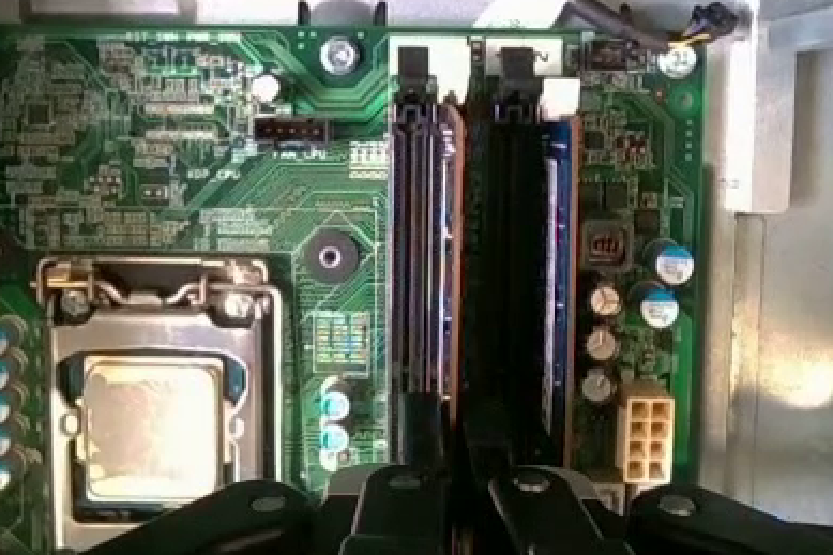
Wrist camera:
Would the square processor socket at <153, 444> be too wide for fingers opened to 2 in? No.
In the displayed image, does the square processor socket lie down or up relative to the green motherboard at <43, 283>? Down.
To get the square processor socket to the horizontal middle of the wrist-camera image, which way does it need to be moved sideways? Right.
